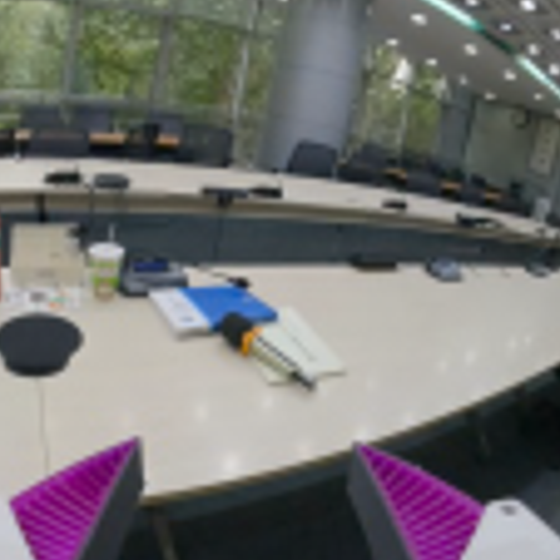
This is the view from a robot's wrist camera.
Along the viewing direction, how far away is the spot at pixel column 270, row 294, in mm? 1350
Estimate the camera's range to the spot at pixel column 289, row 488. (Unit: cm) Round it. 160
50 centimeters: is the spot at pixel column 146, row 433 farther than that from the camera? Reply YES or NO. YES
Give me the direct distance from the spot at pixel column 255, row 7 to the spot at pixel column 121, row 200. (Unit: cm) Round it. 493
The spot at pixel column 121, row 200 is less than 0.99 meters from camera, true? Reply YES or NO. NO
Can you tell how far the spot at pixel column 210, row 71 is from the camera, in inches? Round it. 222
